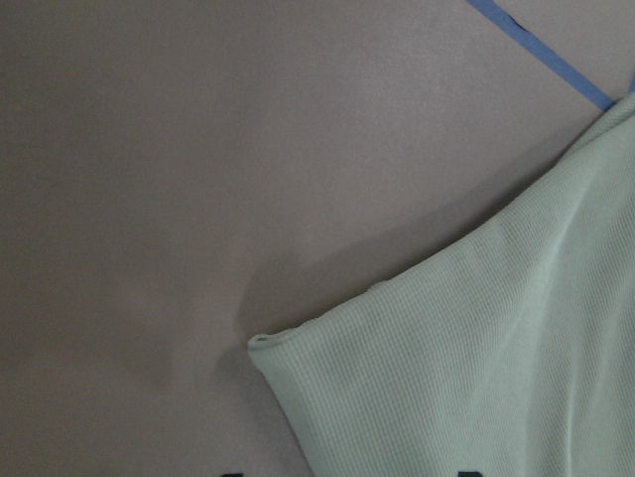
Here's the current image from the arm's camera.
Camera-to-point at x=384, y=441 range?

Roughly 8 inches

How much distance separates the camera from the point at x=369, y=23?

Roughly 8 inches

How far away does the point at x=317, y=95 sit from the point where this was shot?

Roughly 8 inches

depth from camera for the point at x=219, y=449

Roughly 8 inches

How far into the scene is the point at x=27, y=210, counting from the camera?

Roughly 7 inches

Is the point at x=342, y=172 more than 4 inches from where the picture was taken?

Yes

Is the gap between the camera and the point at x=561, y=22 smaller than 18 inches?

Yes

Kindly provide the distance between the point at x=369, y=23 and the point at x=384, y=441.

Roughly 8 inches

